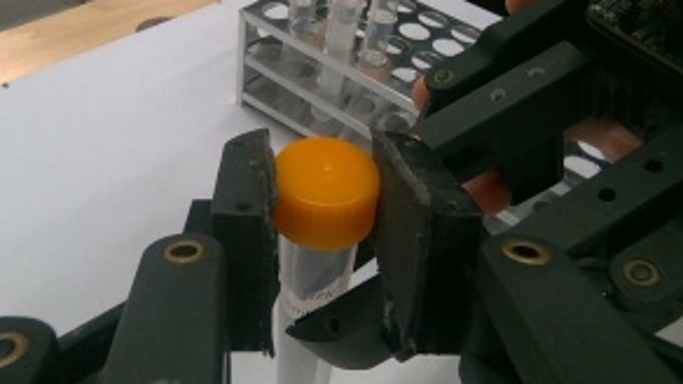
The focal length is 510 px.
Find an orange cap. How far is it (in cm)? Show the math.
Pixel: (326, 169)
Opposite edges: (326, 139), (326, 249)
Size in pixels = 249 - 139 = 110 px
Physical size ≈ 2.0 cm
Depth = focal length · physical size / size in pixels = 510 · 2.0 / 110 = 9.3 cm
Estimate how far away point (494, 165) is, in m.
0.13
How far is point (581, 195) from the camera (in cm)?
9.9
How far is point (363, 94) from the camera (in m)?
0.30
